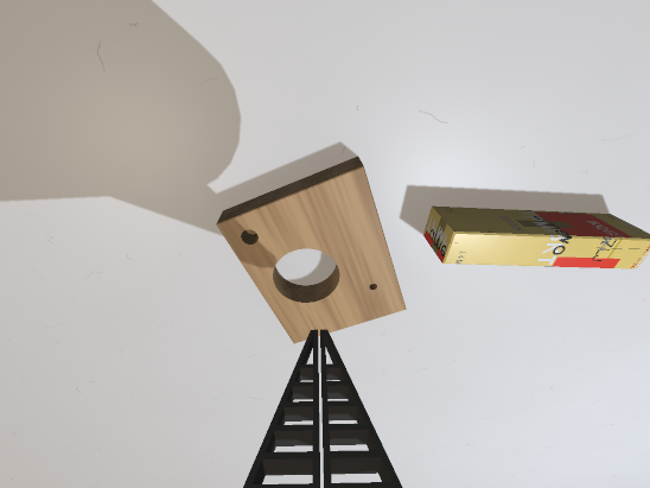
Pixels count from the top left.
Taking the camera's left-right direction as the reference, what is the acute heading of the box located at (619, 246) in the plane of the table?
4 deg
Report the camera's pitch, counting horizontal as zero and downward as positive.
59 deg
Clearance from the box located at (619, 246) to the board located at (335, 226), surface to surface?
23 mm
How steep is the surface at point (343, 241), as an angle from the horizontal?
0 deg
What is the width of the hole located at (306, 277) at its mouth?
38 mm
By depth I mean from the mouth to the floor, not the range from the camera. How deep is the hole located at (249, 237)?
11 mm
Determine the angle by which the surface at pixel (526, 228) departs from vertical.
1 deg
